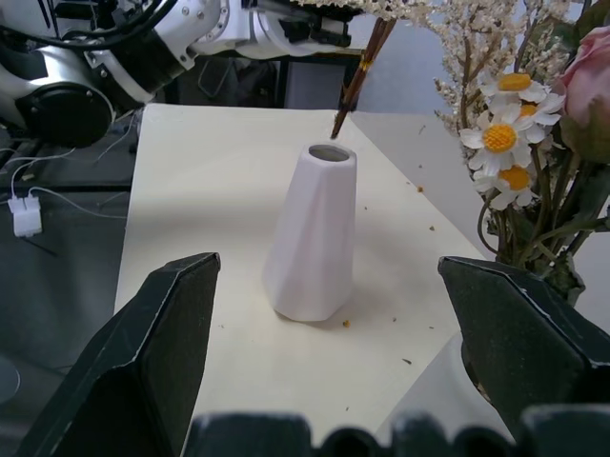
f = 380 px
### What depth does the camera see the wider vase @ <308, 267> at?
29.4cm

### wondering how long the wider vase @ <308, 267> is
14.6cm

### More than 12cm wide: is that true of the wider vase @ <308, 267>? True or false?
false

